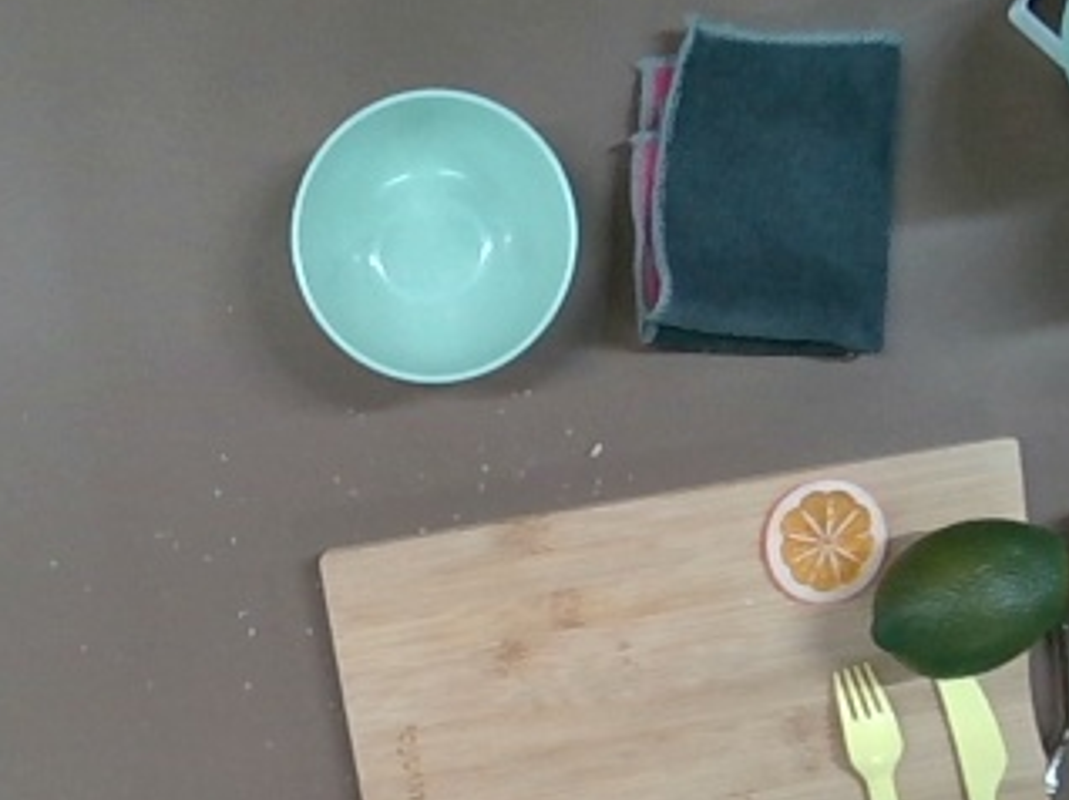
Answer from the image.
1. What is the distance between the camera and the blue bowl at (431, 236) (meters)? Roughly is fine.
0.58 meters
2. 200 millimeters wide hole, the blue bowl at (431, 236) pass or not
yes
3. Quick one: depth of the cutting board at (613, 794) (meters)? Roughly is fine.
0.63 meters
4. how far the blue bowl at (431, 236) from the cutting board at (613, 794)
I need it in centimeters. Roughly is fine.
27 centimeters
